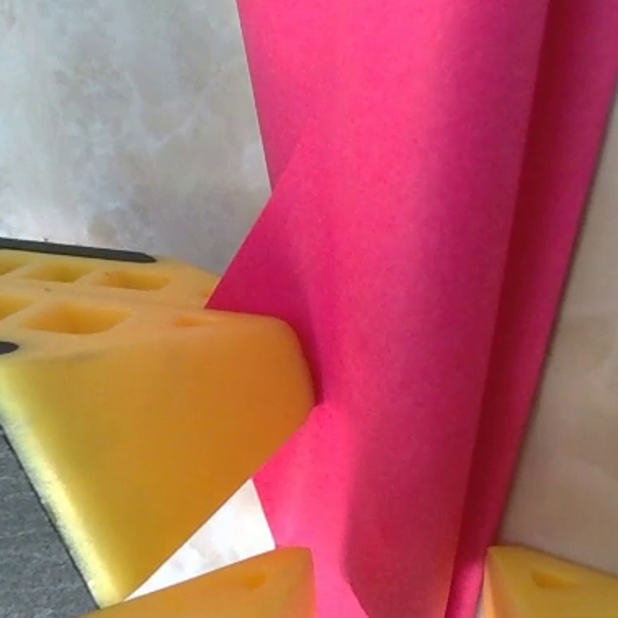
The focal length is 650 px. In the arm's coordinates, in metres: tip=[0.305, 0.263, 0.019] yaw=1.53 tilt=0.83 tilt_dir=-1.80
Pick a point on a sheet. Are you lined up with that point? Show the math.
Sheet: pixel (430, 182)
Going straight down, the gripper lands at: (406, 574)
Offset right in the picture ≈ 0.008 m
Offset up in the picture ≈ 0.056 m
Picture right, in the arm's axes = (cos(yaw), sin(yaw)) = (cos(1.53), sin(1.53)) = (0.041, 0.999)
Picture up, in the arm's axes = (-sin(yaw), cos(yaw)) = (-0.999, 0.041)
Move = offset right × picture right + offset up × picture up = 0.008 × (0.041, 0.999) + 0.056 × (-0.999, 0.041) = (-0.056, 0.010) m
New position = tip + move = (0.305, 0.263) + (-0.056, 0.010) = (0.249, 0.273) m
Distance to move = √((-0.056)² + 0.010²) = 0.057 m
Lined up (within 0.02 m)? 0.057 ≥ 0.02, so no
